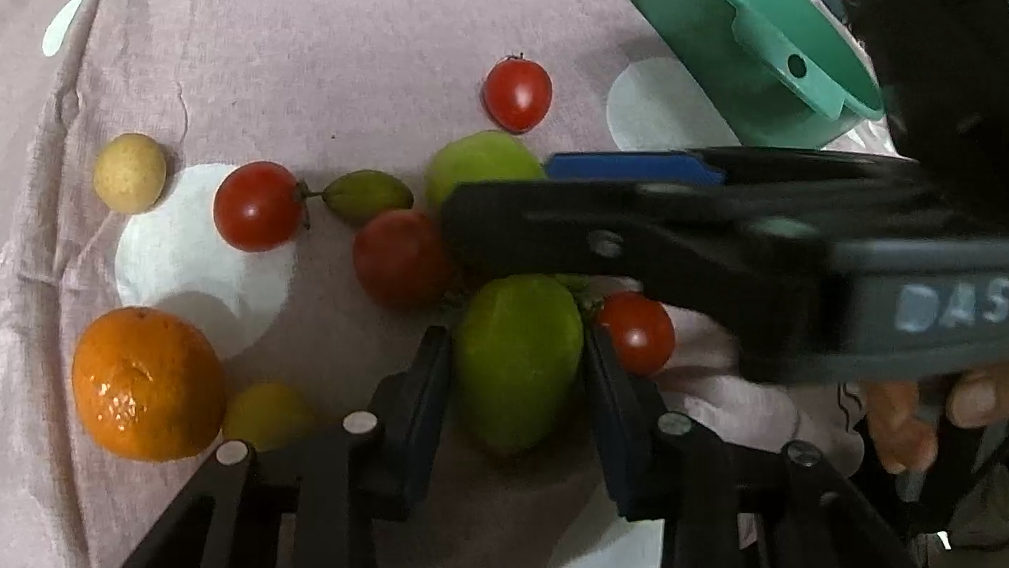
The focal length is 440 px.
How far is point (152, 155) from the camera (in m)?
0.104
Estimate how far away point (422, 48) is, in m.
0.188
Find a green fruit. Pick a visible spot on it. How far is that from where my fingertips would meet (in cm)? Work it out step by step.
Where the fingertips would meet: at (522, 344), depth: about 13.1 cm
Green fruit: at (519, 338), depth: about 10.4 cm
Forward = object depth - fingertip depth = 10.4 - 13.1 = -2.7 cm
Right of the fingertips: about -0.1 cm
Down from the fingertips: about -0.8 cm
Straight-line distance = sqrt(forward^2 + right^2 + down^2) = sqrt((-2.7)^2 + (-0.1)^2 + (-0.8)^2) = 2.8 cm
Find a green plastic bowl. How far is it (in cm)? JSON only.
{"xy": [785, 79], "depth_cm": 16.4}
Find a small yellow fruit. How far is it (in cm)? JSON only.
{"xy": [268, 417], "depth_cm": 8.5}
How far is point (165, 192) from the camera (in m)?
0.116
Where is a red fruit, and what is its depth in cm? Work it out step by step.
Pixel: (519, 90)
Edges: (487, 76), (547, 112)
Apparent size = sqrt((547 - 487)^2 + (112 - 76)^2) = 70 px
Real size: about 2.9 cm
Depth = focal length * real size / apparent size = 440 * 2.9 / 70 = 18.2 cm
